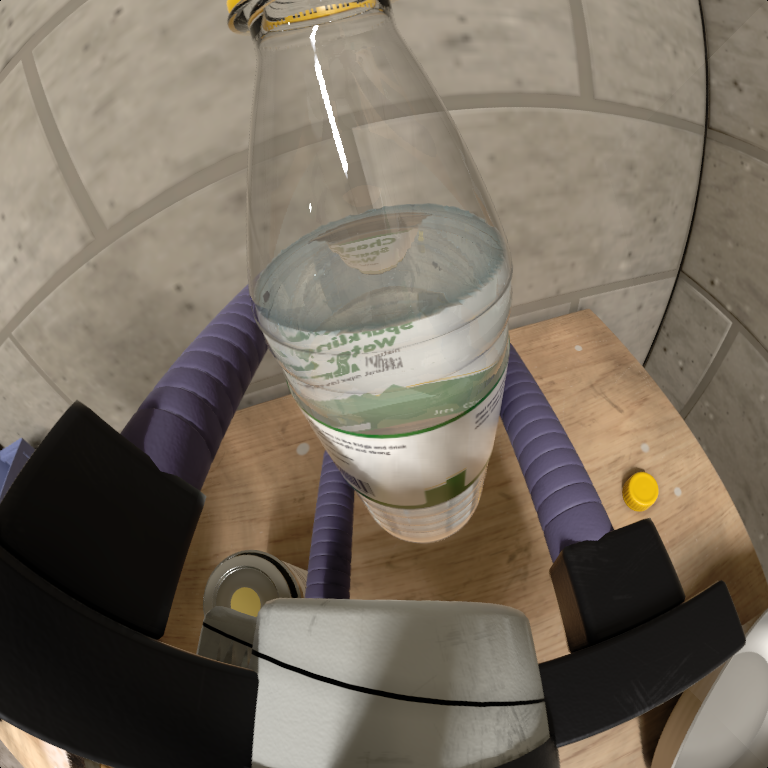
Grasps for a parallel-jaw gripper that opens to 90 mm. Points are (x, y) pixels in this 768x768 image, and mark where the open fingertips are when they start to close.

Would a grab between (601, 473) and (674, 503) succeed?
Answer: Yes

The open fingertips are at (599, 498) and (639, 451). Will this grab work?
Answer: No

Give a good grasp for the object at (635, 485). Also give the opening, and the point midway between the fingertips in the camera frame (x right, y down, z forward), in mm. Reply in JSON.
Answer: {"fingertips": [[620, 470], [655, 516]], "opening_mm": 52, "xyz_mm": [207, 89, 200]}

